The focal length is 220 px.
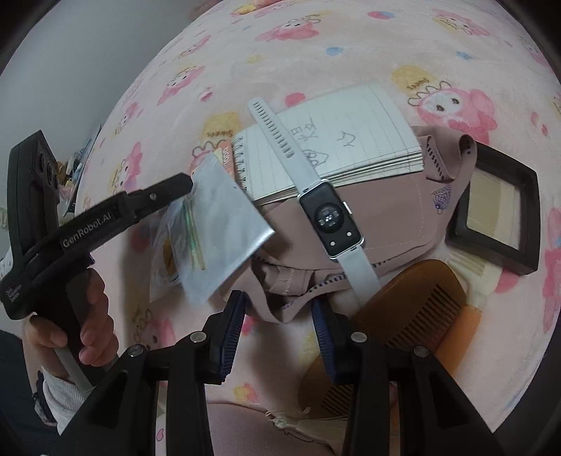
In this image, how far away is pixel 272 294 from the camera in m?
0.126

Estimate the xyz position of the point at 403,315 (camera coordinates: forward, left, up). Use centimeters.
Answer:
(9.9, -6.8, -4.1)

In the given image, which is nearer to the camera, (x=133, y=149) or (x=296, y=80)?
(x=296, y=80)

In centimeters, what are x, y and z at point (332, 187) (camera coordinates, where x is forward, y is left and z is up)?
(12.1, -3.2, 3.1)

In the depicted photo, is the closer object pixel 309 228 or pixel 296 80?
pixel 309 228

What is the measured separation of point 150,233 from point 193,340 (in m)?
0.153

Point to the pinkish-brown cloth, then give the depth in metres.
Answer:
(386, 225), 0.114 metres

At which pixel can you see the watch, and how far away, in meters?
(330, 218), 0.121 meters

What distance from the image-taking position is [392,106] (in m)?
0.113

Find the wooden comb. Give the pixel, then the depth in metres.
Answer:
[414, 309], 0.097 metres

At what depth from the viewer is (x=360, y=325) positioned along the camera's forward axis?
0.351 feet

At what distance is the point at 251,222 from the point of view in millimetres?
130

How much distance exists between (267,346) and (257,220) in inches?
3.17

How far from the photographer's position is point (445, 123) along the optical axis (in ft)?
0.343

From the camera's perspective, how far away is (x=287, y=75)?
158 mm

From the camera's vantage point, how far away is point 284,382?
0.389 feet

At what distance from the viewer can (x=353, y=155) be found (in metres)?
0.120

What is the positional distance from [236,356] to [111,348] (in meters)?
0.110

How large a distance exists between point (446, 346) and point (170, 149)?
0.285 metres
